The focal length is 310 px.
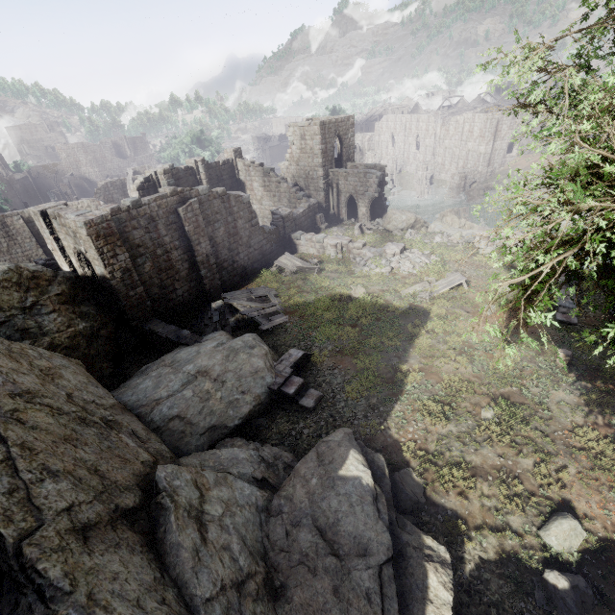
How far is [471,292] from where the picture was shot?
17.5 metres

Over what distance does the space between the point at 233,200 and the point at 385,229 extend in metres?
14.8

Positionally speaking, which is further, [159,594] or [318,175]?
[318,175]

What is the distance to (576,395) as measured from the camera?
10859mm

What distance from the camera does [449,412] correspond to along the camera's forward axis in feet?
36.0

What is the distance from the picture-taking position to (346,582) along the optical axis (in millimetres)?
6102

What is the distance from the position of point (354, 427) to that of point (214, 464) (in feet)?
15.9

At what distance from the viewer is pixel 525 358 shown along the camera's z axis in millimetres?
12664

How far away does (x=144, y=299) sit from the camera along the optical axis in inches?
676

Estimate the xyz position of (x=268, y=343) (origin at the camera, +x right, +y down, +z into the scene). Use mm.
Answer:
(-2061, 1908, 16281)

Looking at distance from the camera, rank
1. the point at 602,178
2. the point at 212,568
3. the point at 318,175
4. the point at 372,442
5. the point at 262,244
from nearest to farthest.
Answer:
1. the point at 602,178
2. the point at 212,568
3. the point at 372,442
4. the point at 262,244
5. the point at 318,175

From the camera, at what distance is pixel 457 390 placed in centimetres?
1182

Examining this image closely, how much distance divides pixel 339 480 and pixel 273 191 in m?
28.8

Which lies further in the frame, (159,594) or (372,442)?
(372,442)

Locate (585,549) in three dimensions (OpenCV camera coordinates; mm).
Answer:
(6605, 5738, 7301)

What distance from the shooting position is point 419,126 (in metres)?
55.3

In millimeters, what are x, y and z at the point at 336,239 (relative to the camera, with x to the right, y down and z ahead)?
(2338, -5405, 24531)

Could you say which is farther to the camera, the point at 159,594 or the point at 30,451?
the point at 30,451

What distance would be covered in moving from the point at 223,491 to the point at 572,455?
10.1 m

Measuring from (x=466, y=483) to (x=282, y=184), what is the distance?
2844 centimetres

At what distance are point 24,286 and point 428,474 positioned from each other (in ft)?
54.1

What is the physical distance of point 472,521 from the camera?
26.7 feet

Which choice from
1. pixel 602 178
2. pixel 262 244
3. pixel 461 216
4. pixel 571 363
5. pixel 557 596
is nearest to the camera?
pixel 602 178
